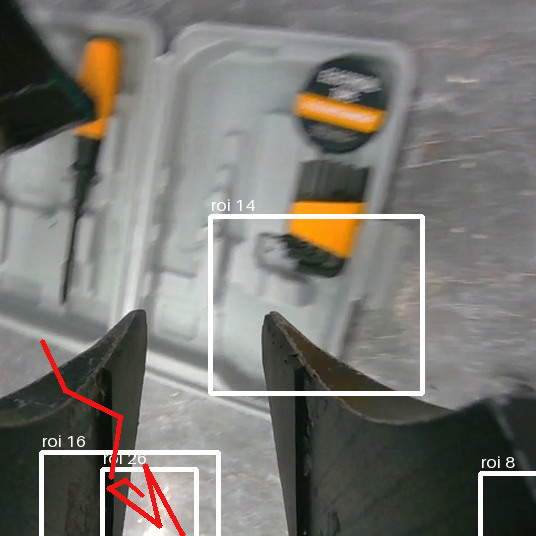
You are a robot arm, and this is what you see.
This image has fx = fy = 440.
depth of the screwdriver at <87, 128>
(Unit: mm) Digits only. 258
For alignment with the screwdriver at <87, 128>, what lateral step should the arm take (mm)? 68 left
